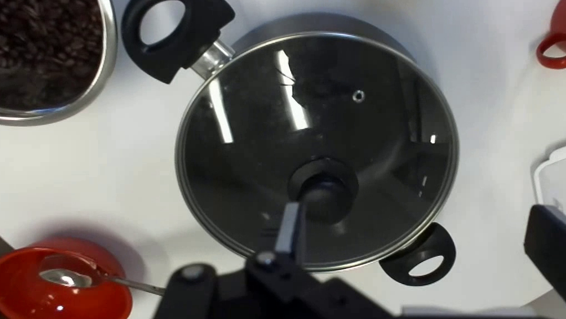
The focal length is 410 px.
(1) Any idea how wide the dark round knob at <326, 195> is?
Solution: 4.2cm
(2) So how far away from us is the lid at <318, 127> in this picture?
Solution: 33.4cm
